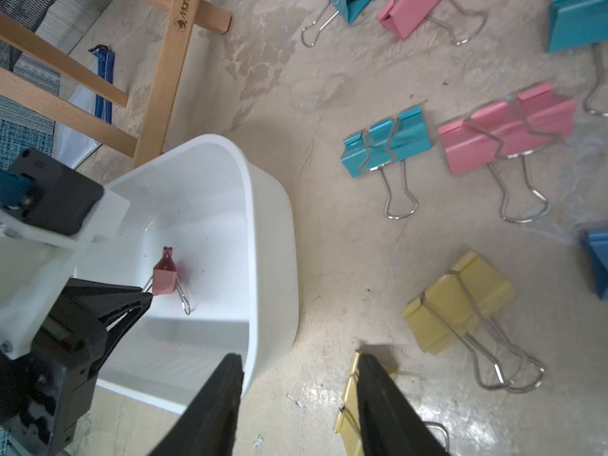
- Turned a quarter turn counterclockwise, would the wooden easel located at 192,14 sit above the blue clip located at 586,21 in the picture?
[1] yes
[2] no
- [2]
- If the two were slid sideways, each keeping its distance from the camera, until they overlapped in the picture, which of the pink clip located at 525,124 or the wooden easel located at 192,14 would be on top?
[1] the wooden easel
[2] the pink clip
- [2]
- Cropping away the upper part of the picture bit by bit, which of the pink clip located at 525,124 or the wooden easel located at 192,14 is the last to remain?
[1] the pink clip
[2] the wooden easel
- [1]
- For someone standing in front of the camera and facing it, is the wooden easel located at 192,14 to their right or left?
[1] left
[2] right
- [2]
- Counting pixel columns from the left edge, does the pink clip located at 525,124 come before the middle column?
[1] yes
[2] no
- [2]
- Stretching a string straight from the camera to each, which of the pink clip located at 525,124 or the wooden easel located at 192,14 needs more string?
[1] the wooden easel
[2] the pink clip
- [1]
